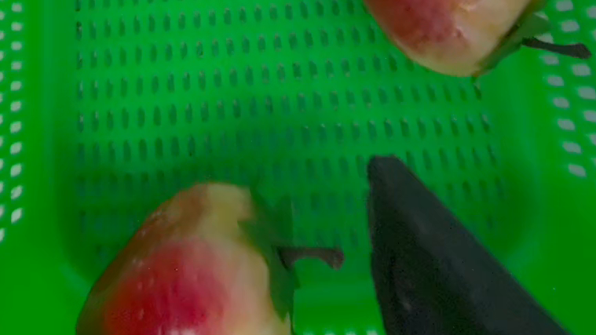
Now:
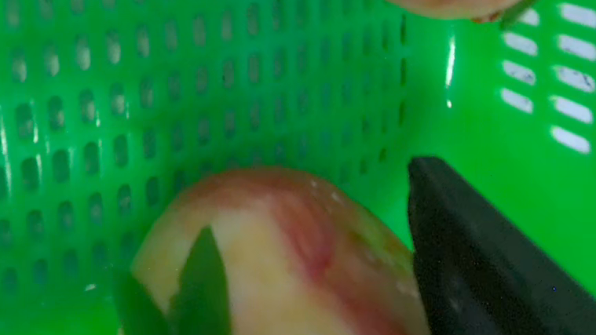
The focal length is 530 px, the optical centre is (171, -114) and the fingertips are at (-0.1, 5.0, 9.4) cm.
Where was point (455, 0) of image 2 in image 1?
[445, 53]
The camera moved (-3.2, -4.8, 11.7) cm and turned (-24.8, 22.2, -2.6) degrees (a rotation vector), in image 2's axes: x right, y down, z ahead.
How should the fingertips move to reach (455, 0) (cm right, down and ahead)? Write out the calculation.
Match in image 1: (445, 53)
Lens distortion: small
Corrected for the turn = (445, 53) rotated by (24.8, -22.2, 2.6) degrees = (209, -183)
Parallax in x = 209 - 455 = -246 px
Pixels from centre = 209 - 171 = 38 px
Depth = (focal length * move right - pixels from centre * move ahead) / parallax = (530 * (-3.2) - 38 * 11.7) / (-246) = (-1696 - 444.6) / (-246) = -2140.6 / (-246) = 8.7 cm
Right of the camera = (x - centre x) * depth / focal length = (455 - 171) * 8.7 / 530 = 4.7 cm
Down from the camera = (y - centre y) * depth / focal length = (0 - (-114)) * 8.7 / 530 = 1.9 cm
Offset = (right, down, depth) - fingertips = (4.7, 1.9, 8.7) - (-0.1, 5.0, 9.4) = (4.8, -3.1, -0.7) cm
Between the fingers? no
